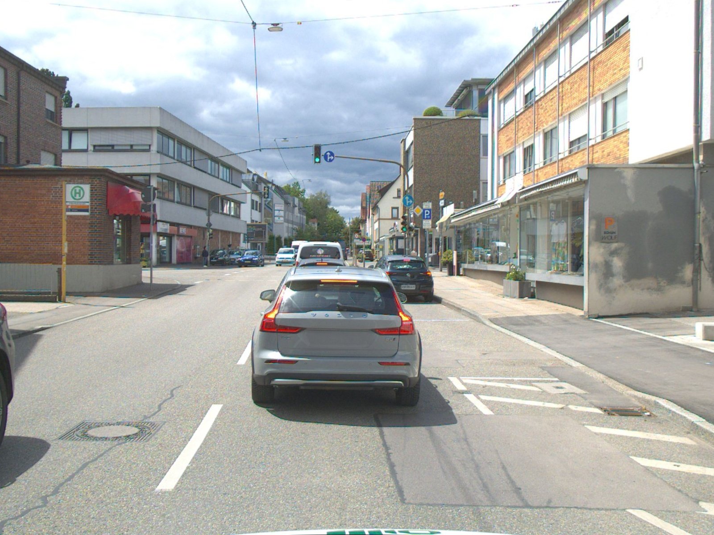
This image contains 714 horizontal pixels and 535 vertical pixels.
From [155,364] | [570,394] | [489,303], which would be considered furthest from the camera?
[489,303]

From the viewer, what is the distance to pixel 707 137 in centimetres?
1667

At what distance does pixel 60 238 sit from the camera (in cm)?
2547

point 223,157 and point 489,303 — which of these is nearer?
point 489,303

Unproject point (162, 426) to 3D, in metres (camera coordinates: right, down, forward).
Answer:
(-1.81, 1.42, 6.69)

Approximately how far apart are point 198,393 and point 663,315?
11985 mm

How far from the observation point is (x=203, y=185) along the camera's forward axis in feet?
232

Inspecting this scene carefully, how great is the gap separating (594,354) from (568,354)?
41 centimetres

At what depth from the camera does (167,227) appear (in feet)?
198

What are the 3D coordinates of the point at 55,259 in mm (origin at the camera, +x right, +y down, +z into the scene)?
(-10757, -265, 25497)

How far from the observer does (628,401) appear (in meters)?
8.45

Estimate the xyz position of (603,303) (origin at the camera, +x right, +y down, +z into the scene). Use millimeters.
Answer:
(5779, 802, 16963)

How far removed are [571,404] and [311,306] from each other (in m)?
3.23

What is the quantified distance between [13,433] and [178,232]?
59703 millimetres

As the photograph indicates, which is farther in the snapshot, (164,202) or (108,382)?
(164,202)

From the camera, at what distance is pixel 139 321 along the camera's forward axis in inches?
680

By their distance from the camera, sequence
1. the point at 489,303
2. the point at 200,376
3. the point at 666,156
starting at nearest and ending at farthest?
the point at 200,376
the point at 666,156
the point at 489,303

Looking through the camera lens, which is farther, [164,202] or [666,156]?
[164,202]

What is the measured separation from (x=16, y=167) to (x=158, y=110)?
31.6 meters

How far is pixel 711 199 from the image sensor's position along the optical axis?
668 inches

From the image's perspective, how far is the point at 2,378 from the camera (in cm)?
575

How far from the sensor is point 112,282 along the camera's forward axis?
26.5 m

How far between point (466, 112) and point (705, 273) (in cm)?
4028
